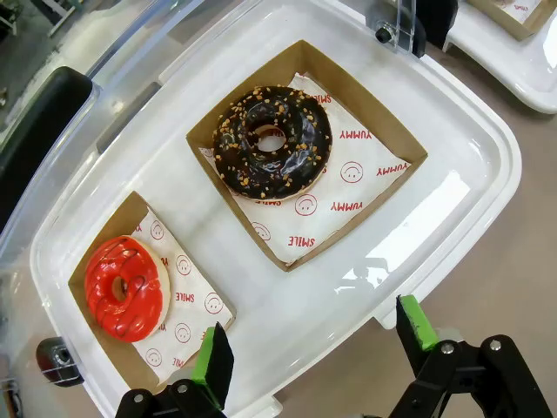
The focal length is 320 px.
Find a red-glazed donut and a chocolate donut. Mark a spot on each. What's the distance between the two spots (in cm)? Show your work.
Red-glazed donut: pixel (126, 278), depth ≈ 24.1 cm
Chocolate donut: pixel (259, 174), depth ≈ 22.2 cm
Offset across the image ≈ 14.1 cm
Depth offset = 24.1 - 22.2 = 1.9 cm
Distance = √(offset across the image² + depth offset²) = √(14.1² + 1.9²) = 14.2 cm
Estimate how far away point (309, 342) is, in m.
0.22
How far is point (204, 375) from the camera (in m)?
0.09
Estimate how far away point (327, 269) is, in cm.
23.2
